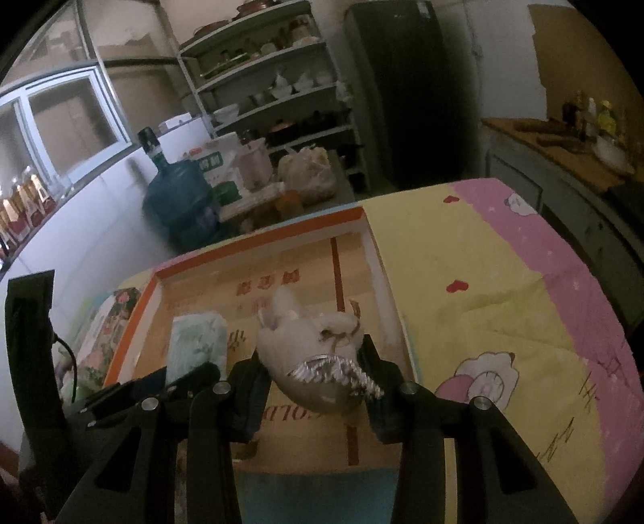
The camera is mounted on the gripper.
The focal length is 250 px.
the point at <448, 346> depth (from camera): 15.0 cm.
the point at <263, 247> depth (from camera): 27.6 cm.
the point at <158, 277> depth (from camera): 30.2 cm.
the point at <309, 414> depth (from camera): 14.7 cm.
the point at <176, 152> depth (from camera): 107.3 cm.
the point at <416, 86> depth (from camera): 114.8 cm.
